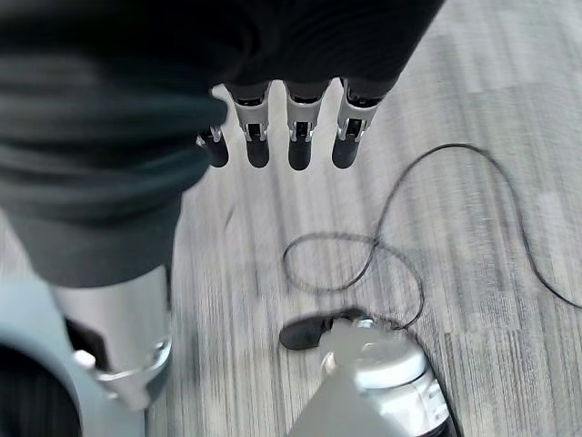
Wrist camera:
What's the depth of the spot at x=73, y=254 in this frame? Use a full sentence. Relative to the camera, the spot at x=73, y=254 sits at a depth of 0.053 metres.
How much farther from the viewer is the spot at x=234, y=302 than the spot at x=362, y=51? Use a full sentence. Subtracting the depth of the spot at x=362, y=51 from that of the spot at x=234, y=302 gives 0.524 metres.
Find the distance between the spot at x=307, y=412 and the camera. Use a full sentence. In camera coordinates, the spot at x=307, y=412 has a depth of 0.281 metres.
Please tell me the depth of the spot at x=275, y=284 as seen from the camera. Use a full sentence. From where the picture was taken, the spot at x=275, y=284 is about 0.589 metres away.
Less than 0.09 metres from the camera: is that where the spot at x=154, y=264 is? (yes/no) yes
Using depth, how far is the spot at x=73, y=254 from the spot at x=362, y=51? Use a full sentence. The straight-line distance between the spot at x=73, y=254 and the spot at x=362, y=51 is 0.081 metres.
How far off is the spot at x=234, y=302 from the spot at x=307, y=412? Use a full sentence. Measured in 3D, the distance from the spot at x=307, y=412 to the spot at x=234, y=302 is 0.340 metres.
